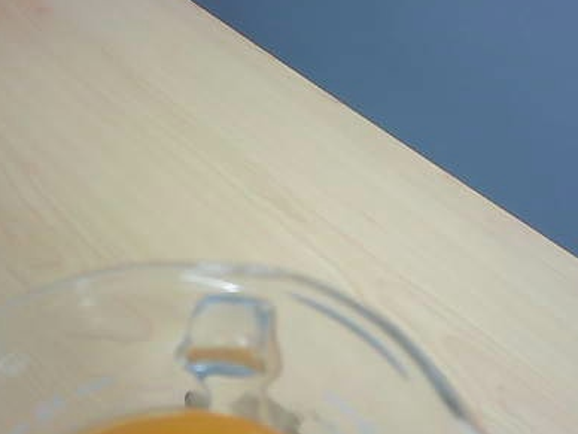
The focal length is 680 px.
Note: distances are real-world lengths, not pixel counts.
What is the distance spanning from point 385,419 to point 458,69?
151.5 cm

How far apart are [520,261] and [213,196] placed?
0.27 meters

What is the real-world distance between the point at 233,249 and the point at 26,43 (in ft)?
1.11

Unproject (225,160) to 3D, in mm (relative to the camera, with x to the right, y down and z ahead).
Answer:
(-56, -50, 602)

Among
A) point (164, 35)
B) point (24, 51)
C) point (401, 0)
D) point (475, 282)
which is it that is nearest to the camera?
point (475, 282)

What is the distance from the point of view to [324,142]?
0.67 m

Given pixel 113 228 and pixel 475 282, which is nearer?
pixel 113 228

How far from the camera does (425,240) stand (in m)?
0.57

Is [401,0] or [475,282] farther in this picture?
[401,0]

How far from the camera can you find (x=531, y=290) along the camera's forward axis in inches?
21.88

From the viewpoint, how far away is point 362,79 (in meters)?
2.04

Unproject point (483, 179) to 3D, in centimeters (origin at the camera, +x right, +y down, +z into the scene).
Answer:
(52.1, -9.8, 184.1)

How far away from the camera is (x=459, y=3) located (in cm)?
172.3

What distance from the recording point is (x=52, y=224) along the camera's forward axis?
486 mm

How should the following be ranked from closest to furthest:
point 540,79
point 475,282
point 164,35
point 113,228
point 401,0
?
point 113,228 → point 475,282 → point 164,35 → point 540,79 → point 401,0

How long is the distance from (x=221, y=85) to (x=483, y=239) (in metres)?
0.31

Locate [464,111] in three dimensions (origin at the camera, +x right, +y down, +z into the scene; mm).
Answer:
(459, -276, 1819)

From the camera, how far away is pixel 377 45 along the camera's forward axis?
6.398ft

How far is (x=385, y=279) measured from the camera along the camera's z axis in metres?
0.52

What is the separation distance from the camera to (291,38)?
7.201ft

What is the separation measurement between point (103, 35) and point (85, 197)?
28.6 centimetres

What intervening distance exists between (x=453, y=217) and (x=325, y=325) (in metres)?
0.20

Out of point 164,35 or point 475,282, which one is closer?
point 475,282
